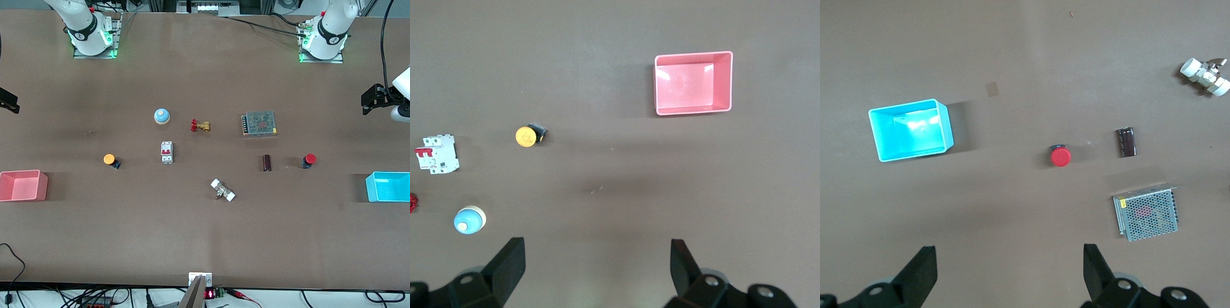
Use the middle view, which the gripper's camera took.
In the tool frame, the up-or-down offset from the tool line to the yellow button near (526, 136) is 2.3 inches up.
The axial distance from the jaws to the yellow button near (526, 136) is 12.4 inches.
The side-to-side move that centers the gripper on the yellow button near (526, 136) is 6.2 inches to the left.
